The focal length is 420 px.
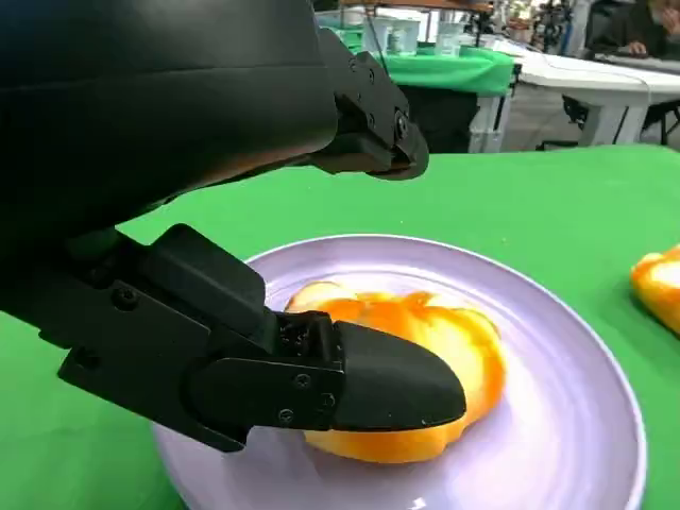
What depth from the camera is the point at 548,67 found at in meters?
1.05

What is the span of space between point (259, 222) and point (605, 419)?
26.6 cm

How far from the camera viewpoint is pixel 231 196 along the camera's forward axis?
0.39 metres

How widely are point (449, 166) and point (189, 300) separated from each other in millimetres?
438

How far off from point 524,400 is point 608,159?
469 millimetres

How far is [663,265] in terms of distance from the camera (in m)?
0.25

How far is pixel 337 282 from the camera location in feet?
0.80

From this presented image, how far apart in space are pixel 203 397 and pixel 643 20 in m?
2.93

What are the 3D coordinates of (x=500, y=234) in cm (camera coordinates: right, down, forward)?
(12.6, -1.8, 34.1)

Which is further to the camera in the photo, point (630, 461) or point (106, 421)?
point (106, 421)

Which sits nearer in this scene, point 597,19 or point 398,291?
point 398,291

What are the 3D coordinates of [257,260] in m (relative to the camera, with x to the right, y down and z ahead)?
(-0.049, 0.002, 0.235)

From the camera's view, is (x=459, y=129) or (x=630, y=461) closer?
(x=630, y=461)

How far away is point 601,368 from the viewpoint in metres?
0.17

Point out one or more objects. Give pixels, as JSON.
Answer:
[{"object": "bread", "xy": [446, 352]}]

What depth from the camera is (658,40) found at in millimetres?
2099

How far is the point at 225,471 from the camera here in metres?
0.15

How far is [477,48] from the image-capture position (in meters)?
0.87
